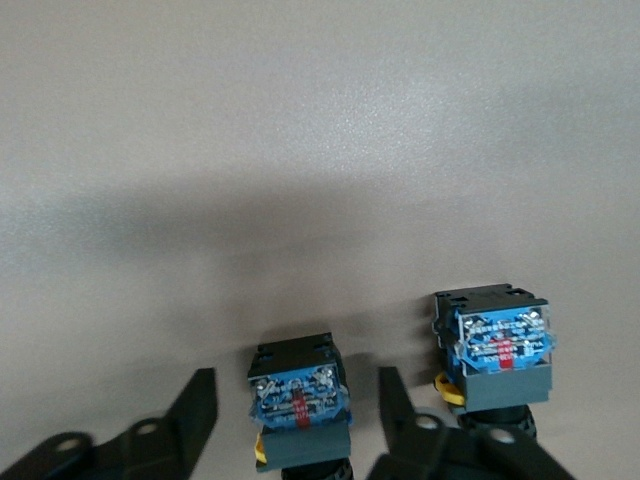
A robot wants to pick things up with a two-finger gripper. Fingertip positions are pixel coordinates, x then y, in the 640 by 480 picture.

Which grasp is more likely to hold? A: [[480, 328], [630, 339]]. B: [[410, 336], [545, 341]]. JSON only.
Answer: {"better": "B", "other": "finger_hits_object"}

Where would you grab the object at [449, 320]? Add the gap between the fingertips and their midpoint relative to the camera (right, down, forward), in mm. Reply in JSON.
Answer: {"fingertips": [[411, 347], [546, 294]], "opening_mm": 58, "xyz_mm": [63, 32, 155]}

